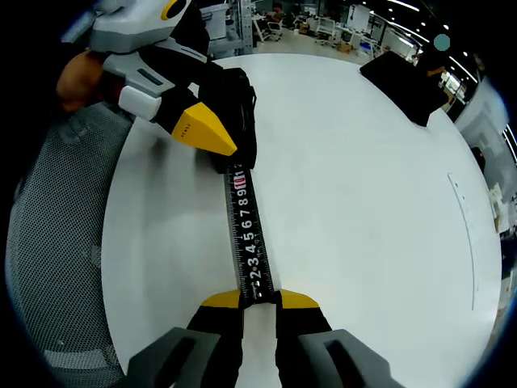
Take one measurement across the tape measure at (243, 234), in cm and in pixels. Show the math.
Actual size ≈ 2.3 cm
Endpoints: (231, 237), (262, 232)
Size in the image = √((262 - 231)² + (237 - 232)²) = 31 px
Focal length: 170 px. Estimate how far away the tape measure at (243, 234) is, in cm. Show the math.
Distance = focal length · actual size / size in the image = 170 · 2.3 / 31 = 12.6 cm
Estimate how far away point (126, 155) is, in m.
0.19
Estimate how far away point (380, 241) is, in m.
0.14
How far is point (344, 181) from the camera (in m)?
0.17
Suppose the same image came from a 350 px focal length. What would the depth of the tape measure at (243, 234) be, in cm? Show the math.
Distance = focal length · actual size / size in the image = 350 · 2.3 / 31 = 26.0 cm
